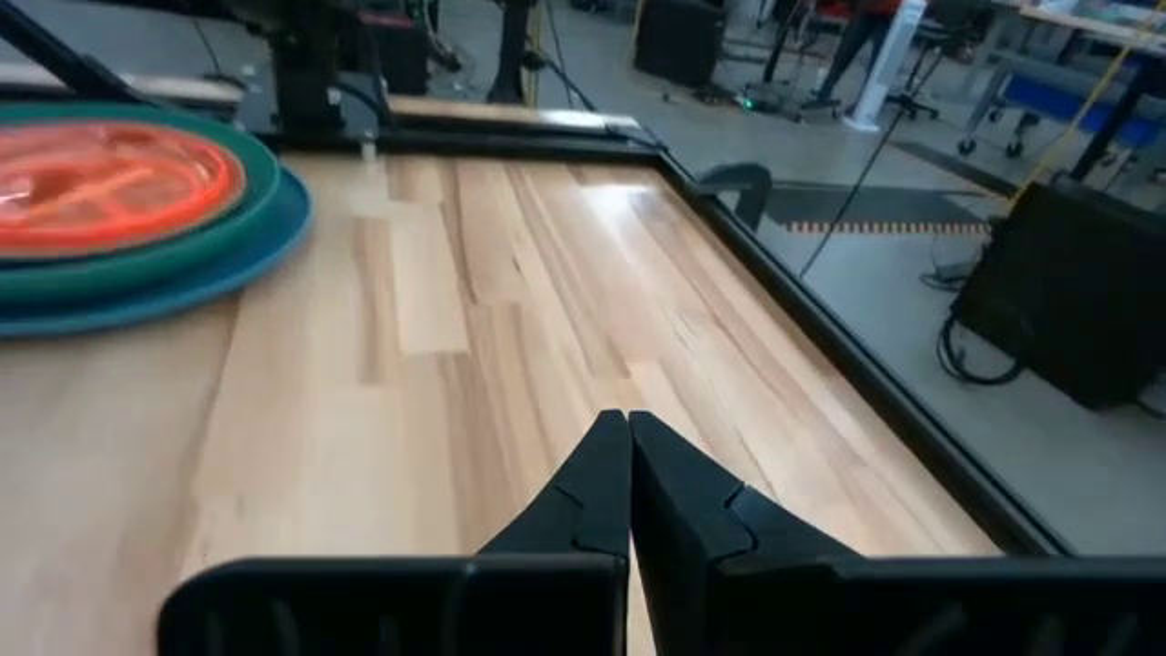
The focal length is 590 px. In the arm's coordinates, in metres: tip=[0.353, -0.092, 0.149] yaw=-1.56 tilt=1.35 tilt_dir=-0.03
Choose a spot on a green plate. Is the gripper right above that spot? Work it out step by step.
Green plate: pixel (66, 281)
Spot straight below the gripper: below the image
Offset right in the image ~ -0.254 m
Offset up in the image ~ 0.180 m
Image right, in the arm's axes = (cos(yaw), sin(yaw)) = (cos(-1.56), sin(-1.56)) = (0.011, -1.000)
Image up, in the arm's axes = (-sin(yaw), cos(yaw)) = (1.000, 0.011)
Move = offset right * image right + offset up * image up = -0.254 * (0.011, -1.000) + 0.180 * (1.000, 0.011) = (0.177, 0.256) m
New position = tip + move = (0.353, -0.092) + (0.177, 0.256) = (0.530, 0.164) m
Length of the move = sqrt(0.177**2 + 0.256**2) = 0.311 m
Lined up (within 0.02 m)? 0.311 >= 0.02, so no
